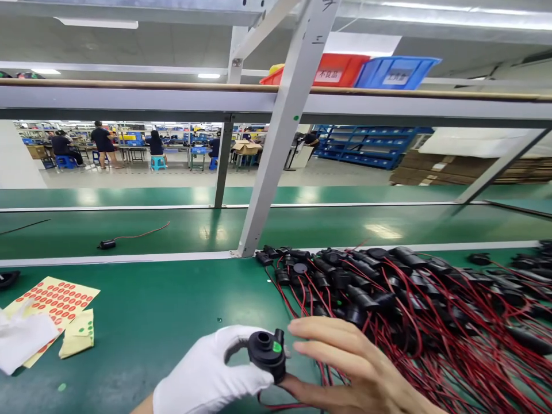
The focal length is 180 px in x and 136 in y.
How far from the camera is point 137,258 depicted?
17.43 inches

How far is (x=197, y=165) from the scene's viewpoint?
4.624 metres

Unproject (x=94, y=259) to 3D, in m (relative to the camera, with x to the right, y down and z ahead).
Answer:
(-0.504, 0.215, 0.377)

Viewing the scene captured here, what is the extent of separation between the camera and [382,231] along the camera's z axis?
213.9 cm

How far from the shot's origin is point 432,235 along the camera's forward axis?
6.049 ft

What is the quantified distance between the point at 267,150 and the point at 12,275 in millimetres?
756

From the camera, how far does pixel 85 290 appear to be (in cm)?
30.2

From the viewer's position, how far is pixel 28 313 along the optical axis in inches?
8.00

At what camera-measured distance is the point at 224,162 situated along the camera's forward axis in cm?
80.1

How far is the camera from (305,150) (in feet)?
19.694

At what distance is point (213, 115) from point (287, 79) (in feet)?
1.347

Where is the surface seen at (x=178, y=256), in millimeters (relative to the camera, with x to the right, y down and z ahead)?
(-287, 212, 513)

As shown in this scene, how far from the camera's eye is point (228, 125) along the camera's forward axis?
71.9 centimetres

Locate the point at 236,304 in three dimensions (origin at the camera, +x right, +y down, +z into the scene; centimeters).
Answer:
(-8.7, 30.5, 43.4)
